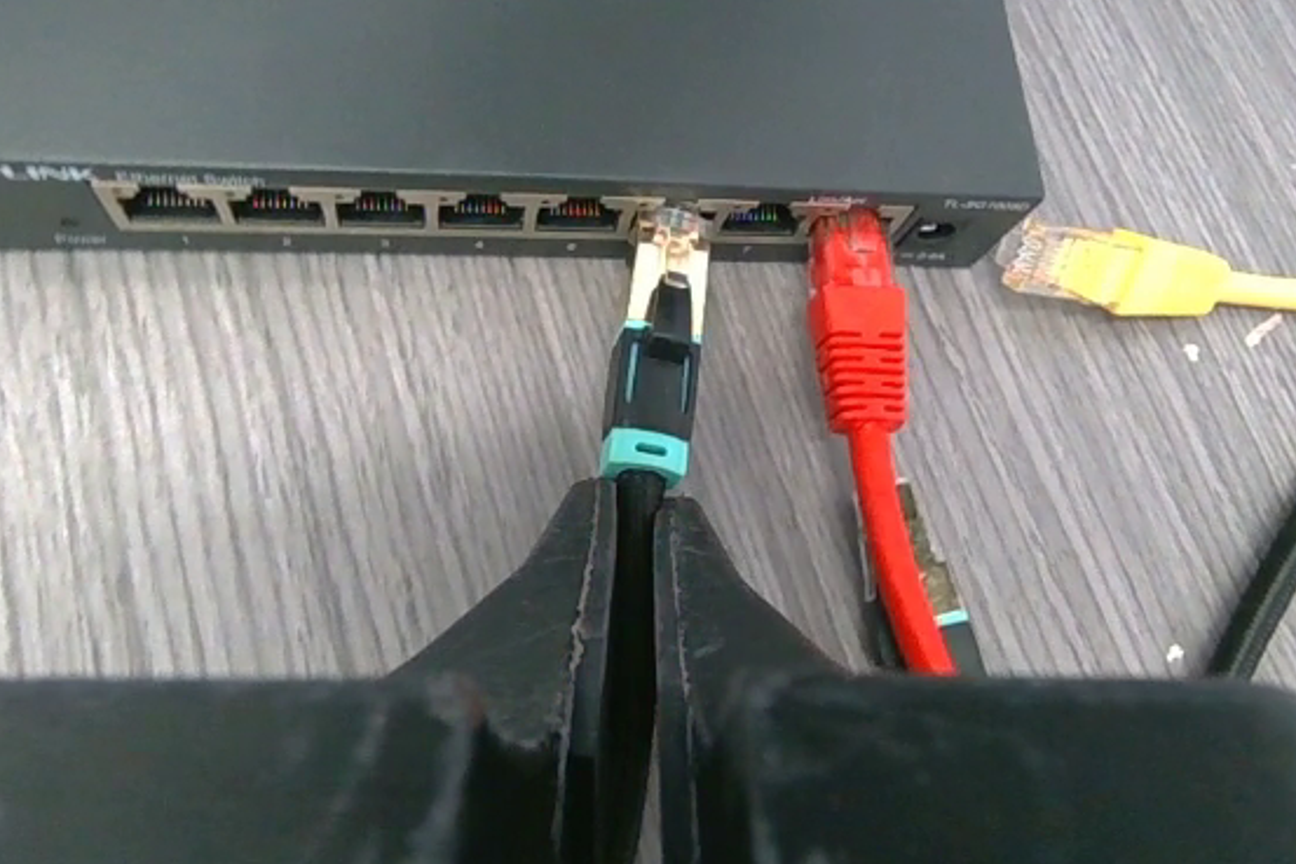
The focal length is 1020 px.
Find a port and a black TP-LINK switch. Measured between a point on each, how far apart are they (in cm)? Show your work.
Port: pixel (378, 209), depth ≈ 15.0 cm
Black TP-LINK switch: pixel (303, 43), depth ≈ 13.9 cm
Gap across the image ≈ 2.2 cm
Depth gap = 15.0 - 13.9 = 1.1 cm
Total distance = √(gap across the image² + depth gap²) = √(2.2² + 1.1²) = 2.5 cm
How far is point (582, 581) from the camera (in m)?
0.105
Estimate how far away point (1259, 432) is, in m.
0.183
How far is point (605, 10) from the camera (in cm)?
15.1
